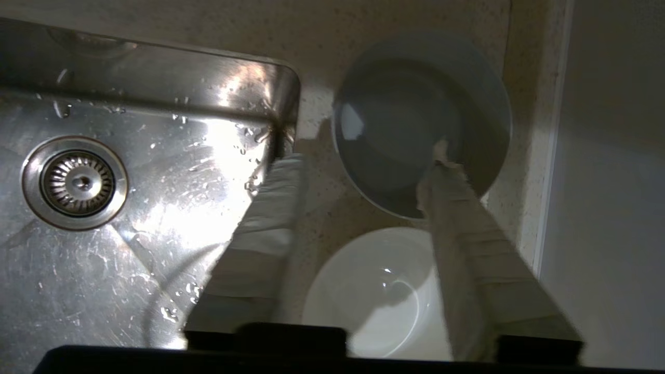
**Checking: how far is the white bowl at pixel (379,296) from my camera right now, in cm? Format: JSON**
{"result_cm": 27.1}

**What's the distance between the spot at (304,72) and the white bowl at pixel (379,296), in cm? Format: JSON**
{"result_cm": 18.6}

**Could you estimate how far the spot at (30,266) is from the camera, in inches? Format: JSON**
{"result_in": 16.2}

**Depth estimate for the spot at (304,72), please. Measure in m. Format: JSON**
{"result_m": 0.254}

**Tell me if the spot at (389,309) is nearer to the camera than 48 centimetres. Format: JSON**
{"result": true}

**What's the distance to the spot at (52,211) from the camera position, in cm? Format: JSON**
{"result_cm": 41.2}

